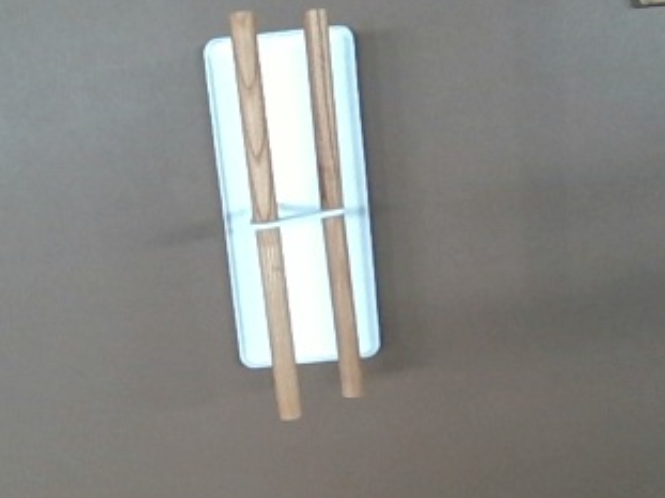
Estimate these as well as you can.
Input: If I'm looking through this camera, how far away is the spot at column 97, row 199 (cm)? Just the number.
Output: 60.5
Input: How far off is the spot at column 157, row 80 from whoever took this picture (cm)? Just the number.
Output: 59.5
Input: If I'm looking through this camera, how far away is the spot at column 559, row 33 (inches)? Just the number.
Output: 23.7
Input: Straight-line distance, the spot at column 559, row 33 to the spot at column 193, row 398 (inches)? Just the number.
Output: 14.9
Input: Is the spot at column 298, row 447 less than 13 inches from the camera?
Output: no
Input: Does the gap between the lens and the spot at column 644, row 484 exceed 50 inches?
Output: no
